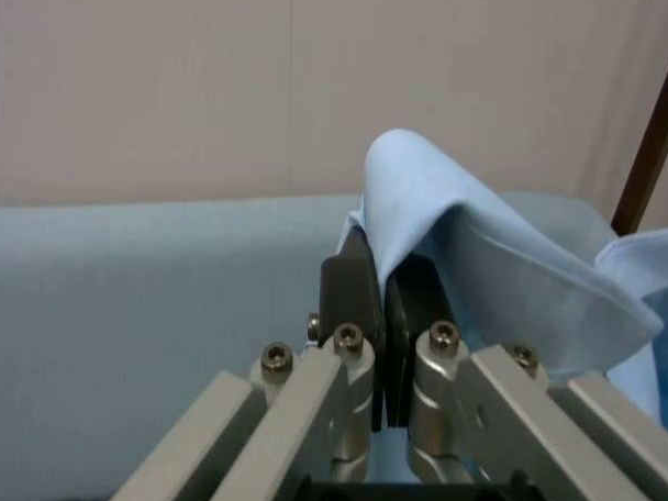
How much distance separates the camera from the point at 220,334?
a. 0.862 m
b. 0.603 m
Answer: b. 0.603 m
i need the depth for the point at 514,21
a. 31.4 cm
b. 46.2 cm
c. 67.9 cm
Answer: c. 67.9 cm
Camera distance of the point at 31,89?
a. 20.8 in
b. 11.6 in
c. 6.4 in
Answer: a. 20.8 in
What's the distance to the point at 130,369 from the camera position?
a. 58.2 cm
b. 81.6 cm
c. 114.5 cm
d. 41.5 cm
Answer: a. 58.2 cm
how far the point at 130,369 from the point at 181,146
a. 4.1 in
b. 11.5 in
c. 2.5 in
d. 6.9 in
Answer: b. 11.5 in
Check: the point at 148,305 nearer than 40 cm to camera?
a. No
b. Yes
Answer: a. No
